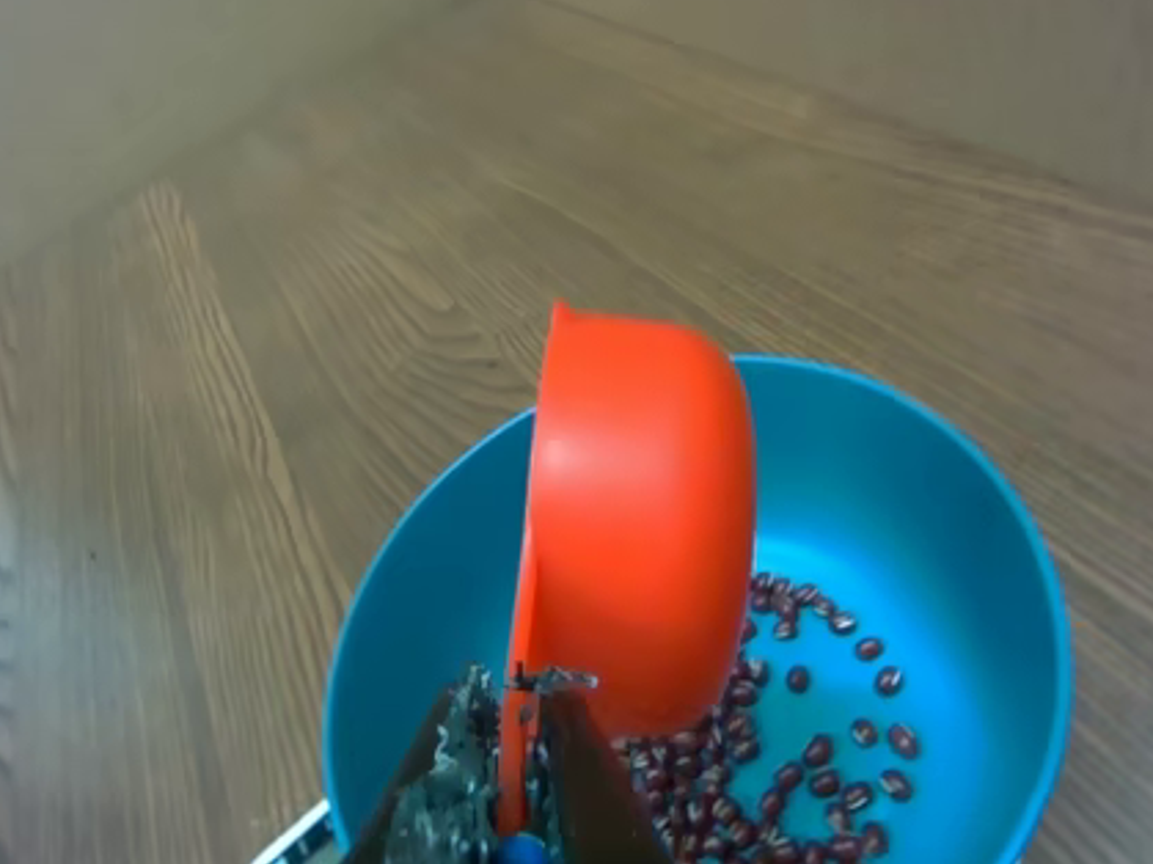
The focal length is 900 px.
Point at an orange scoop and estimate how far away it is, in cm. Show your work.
Pixel: (642, 449)
Endpoints: (529, 513), (753, 538)
Apparent span = sqrt((753 - 529)^2 + (538 - 513)^2) = 225 px
Actual span ≈ 3.2 cm
Depth = focal length * actual span / apparent span = 900 * 3.2 / 225 = 12.8 cm
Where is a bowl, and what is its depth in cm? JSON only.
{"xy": [892, 521], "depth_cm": 23.6}
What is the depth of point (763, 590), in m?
0.262
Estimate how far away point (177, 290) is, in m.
0.664
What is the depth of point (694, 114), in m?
0.569
